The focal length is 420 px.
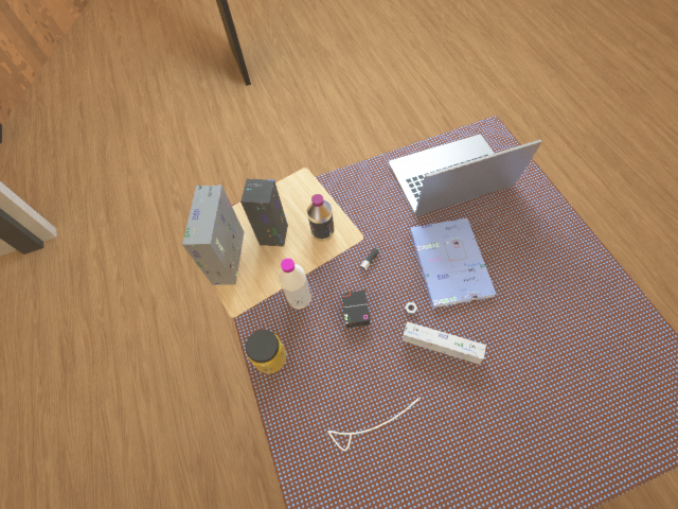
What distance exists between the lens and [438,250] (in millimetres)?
1102

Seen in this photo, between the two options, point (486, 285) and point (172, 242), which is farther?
point (172, 242)

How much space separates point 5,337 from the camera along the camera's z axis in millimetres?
2044

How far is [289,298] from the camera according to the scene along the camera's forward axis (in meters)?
1.016

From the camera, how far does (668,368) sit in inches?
37.11

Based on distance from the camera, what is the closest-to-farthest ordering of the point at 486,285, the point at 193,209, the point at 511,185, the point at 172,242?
the point at 193,209 → the point at 486,285 → the point at 511,185 → the point at 172,242

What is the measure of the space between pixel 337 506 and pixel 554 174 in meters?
2.112

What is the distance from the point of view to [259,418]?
5.886 ft

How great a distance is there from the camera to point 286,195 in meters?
1.240

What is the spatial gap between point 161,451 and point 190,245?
123.9 centimetres

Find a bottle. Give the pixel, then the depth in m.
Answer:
(295,284), 0.951 m

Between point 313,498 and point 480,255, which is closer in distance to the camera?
point 313,498

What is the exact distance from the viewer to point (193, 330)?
2005mm

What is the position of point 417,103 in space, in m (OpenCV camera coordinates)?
(0.494, -0.945, 2.655)

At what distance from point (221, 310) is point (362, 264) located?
116.5cm

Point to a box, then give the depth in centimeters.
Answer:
(265, 211), 101.4 centimeters

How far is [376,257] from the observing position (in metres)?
1.124

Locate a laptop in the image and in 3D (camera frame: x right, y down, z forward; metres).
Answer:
[459, 176], at (0.298, -0.193, 1.050)

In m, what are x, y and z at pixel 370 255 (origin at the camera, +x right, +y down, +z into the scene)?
(0.082, 0.001, 1.108)

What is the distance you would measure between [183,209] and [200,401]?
1060 millimetres
